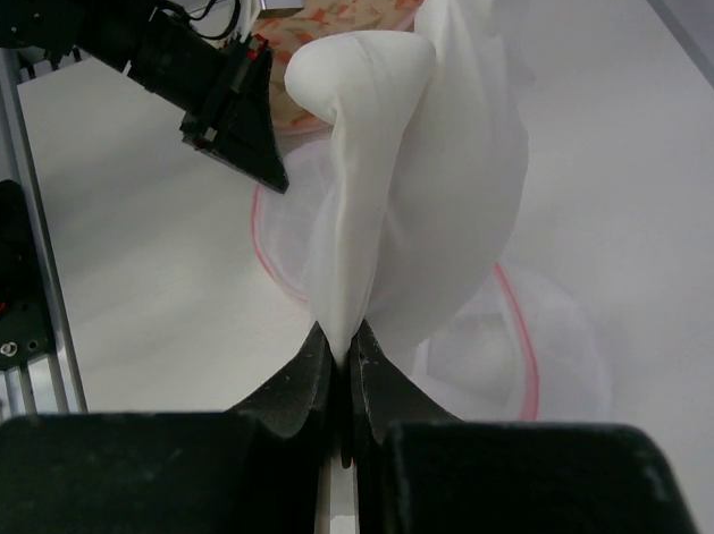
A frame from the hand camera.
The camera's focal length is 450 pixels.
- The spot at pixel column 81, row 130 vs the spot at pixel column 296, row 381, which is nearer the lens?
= spot at pixel column 296, row 381
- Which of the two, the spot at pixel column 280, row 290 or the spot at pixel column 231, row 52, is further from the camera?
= spot at pixel column 280, row 290
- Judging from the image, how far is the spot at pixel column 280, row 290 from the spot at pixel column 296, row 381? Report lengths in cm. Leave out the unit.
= 34.1
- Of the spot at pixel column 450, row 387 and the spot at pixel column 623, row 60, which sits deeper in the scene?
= spot at pixel column 623, row 60
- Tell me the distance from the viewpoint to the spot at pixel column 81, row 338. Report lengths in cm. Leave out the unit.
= 42.9
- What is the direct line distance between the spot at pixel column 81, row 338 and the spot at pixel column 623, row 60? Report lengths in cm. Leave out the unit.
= 63.1
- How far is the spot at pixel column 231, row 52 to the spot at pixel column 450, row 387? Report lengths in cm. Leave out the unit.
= 32.9
